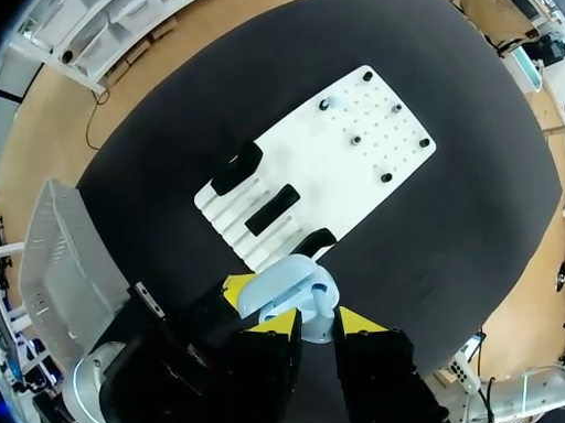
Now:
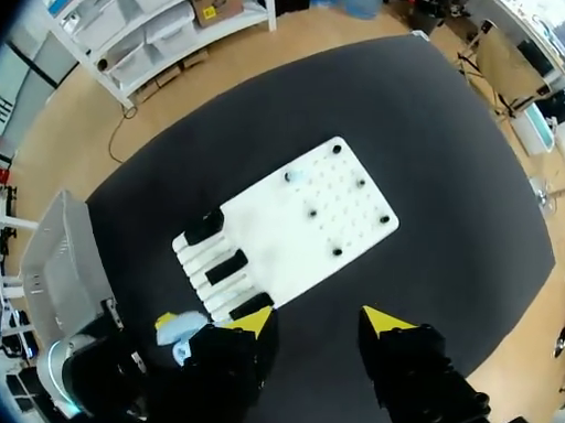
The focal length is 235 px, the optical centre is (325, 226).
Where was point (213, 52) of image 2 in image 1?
[182, 19]
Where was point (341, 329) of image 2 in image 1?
[396, 260]
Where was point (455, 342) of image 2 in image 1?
[493, 264]
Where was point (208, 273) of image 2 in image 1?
[247, 223]
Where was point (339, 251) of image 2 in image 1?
[388, 176]
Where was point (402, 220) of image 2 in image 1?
[438, 144]
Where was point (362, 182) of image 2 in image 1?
[398, 106]
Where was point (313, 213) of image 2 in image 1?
[355, 139]
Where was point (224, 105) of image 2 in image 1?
[231, 44]
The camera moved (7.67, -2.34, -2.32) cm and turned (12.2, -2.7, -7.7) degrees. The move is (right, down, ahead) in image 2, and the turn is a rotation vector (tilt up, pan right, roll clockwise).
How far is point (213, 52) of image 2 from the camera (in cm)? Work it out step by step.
Same point in image 1: (182, 19)
Lens distortion: too large to triangulate
Depth ≈ 112.9 cm
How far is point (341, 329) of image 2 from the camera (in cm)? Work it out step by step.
Same point in image 1: (396, 260)
Lens distortion: too large to triangulate
Depth ≈ 30.8 cm
